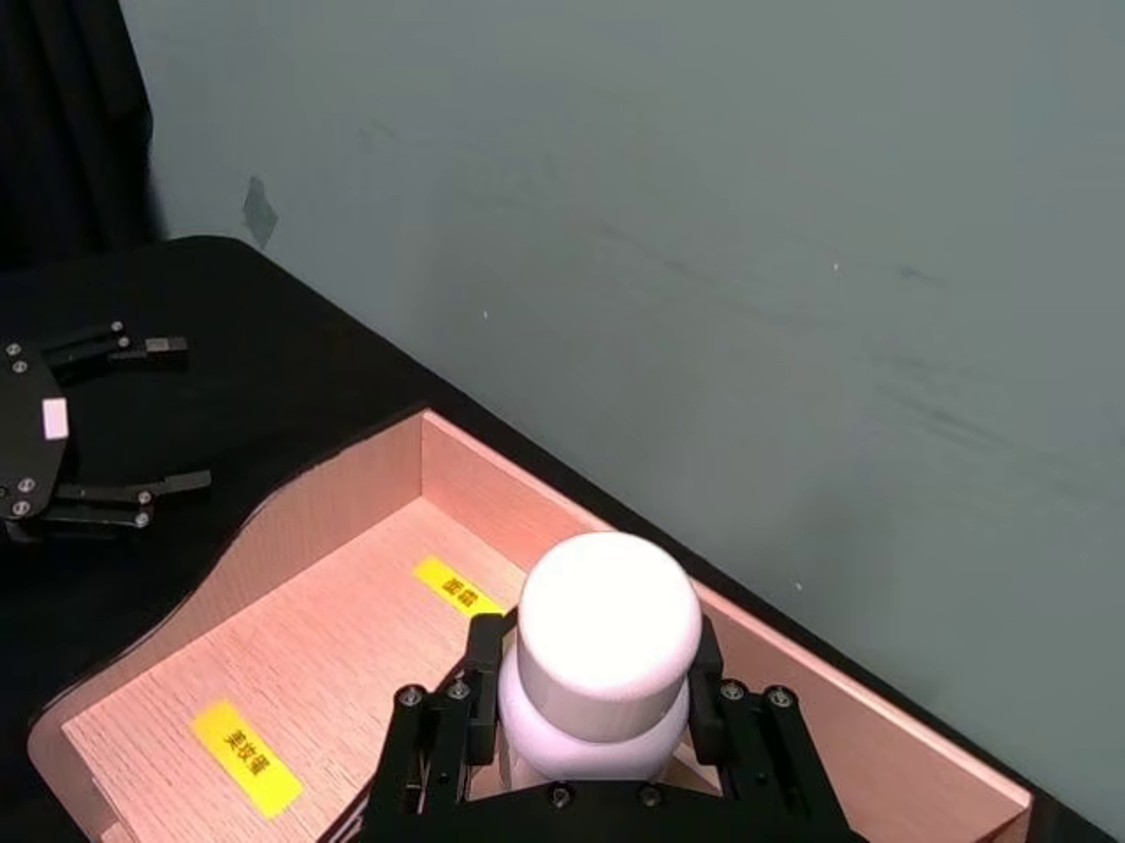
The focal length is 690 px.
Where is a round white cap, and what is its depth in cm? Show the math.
Location: (607, 640)
Edges: (603, 742), (614, 533)
Span in pixels = √((614 - 603)² + (742 - 533)²) = 209 px
Real span ≈ 3.9 cm
Depth = focal length × real span / span in pixels = 690 × 3.9 / 209 = 12.9 cm
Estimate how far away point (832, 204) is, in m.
0.33
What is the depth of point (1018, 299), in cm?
29.1
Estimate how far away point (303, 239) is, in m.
0.68
